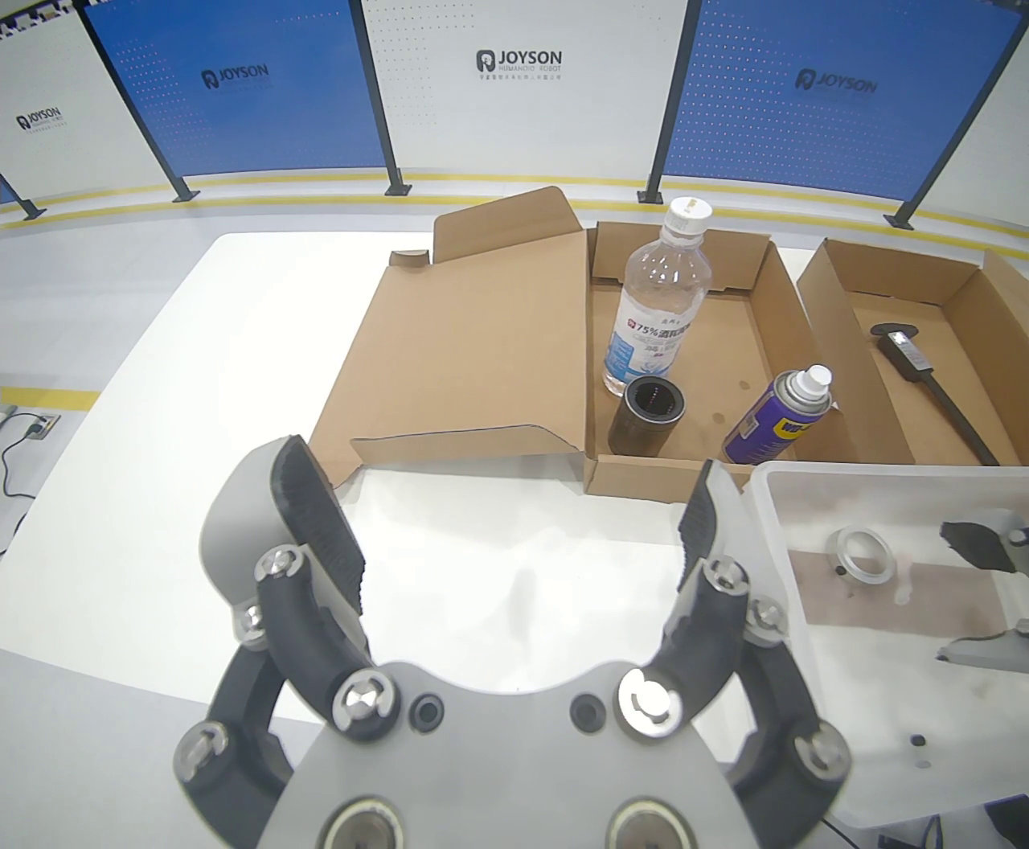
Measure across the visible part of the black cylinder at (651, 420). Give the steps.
Physical size: about 4.4 cm
Edges: (618, 407), (671, 428)
Size in pixels = sqrt((671 - 618)^2 + (428 - 407)^2) = 57 px
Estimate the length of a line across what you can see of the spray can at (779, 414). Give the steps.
Physical size: about 4.2 cm
Edges: (761, 396), (800, 435)
Size in pixels = sqrt((800 - 761)^2 + (435 - 396)^2) = 55 px
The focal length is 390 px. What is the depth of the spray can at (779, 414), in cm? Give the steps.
Distance from the camera = focal length * physical size / size in pixels = 390 * 4.2 / 55 = 29.8 cm
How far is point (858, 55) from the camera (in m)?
1.45
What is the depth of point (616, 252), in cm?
46.3
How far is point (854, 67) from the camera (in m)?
1.50
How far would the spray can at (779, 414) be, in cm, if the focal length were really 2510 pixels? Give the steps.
Distance from the camera = focal length * physical size / size in pixels = 2510 * 4.2 / 55 = 191.7 cm
